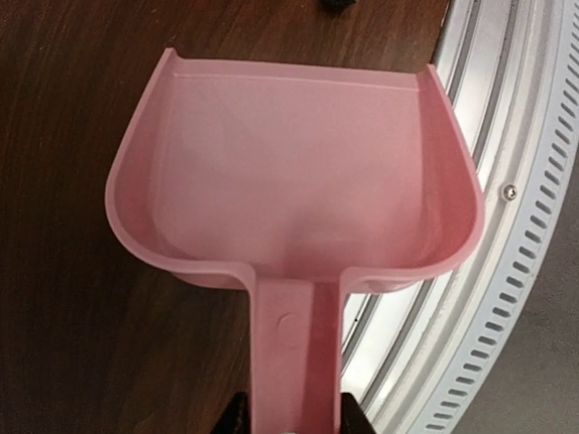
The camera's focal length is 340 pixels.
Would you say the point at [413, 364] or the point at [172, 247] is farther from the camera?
The point at [413, 364].
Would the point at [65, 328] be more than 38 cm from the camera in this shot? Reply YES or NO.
NO.
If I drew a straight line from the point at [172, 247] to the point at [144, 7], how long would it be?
15.5 cm.
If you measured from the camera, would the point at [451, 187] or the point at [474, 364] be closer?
The point at [451, 187].
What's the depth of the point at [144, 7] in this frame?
17.1 cm.
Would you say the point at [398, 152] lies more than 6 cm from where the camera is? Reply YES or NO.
YES.
